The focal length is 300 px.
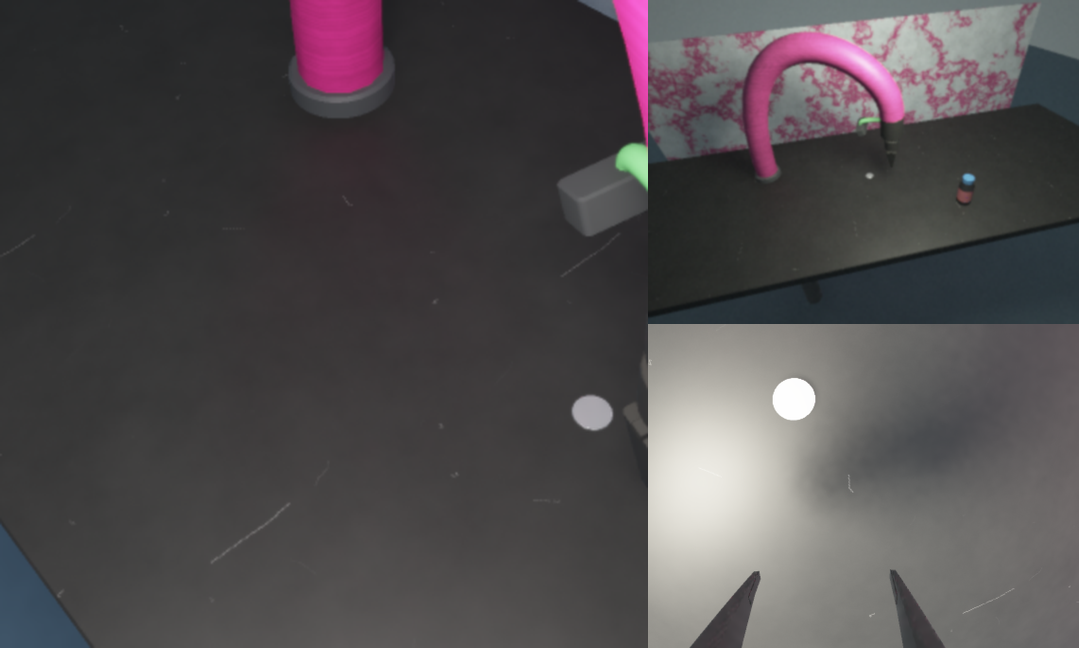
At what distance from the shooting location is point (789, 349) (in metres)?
0.161

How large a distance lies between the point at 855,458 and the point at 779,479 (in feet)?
0.163

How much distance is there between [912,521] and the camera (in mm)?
215

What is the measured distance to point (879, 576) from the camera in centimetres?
22.6

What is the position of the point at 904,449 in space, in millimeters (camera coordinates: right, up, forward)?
(27, 24, 196)

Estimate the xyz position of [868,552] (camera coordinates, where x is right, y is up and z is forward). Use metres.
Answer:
(0.004, -0.048, 0.217)

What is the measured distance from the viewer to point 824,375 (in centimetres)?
17.0

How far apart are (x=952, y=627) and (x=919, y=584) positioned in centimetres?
7.6

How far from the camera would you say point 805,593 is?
0.218 meters

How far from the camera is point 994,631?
0.287 metres

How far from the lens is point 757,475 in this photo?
0.596ft

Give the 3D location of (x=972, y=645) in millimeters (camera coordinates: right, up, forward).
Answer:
(122, -173, 287)

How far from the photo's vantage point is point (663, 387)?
0.150m

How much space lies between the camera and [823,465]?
189 millimetres
